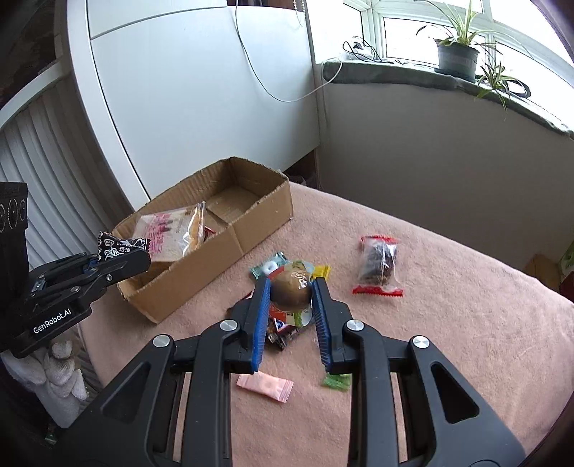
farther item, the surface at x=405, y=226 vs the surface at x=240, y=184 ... surface at x=240, y=184
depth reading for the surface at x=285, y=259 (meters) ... 0.269
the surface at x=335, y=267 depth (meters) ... 0.253
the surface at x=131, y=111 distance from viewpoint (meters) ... 0.273
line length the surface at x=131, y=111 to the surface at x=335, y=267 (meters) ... 0.414
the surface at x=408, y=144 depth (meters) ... 0.573
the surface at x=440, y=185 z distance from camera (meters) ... 0.574
